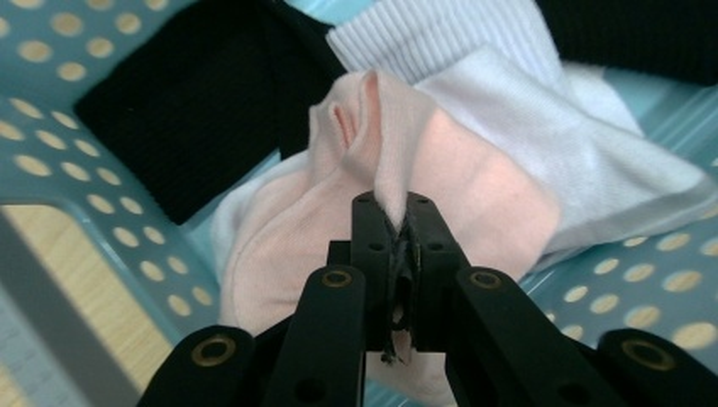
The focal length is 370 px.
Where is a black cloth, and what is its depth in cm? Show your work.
Position in the image: (202, 100)
Endpoints: (163, 25), (273, 150)
Apparent size = sqrt((273 - 163)**2 + (150 - 25)**2) = 167 px
True size ~ 7.1 cm
Depth = focal length * true size / apparent size = 370 * 7.1 / 167 = 15.7 cm
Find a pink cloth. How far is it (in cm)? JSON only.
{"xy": [480, 195], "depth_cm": 11.7}
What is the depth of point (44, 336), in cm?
8.1
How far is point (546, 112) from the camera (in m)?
0.121
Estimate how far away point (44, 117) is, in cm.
13.6
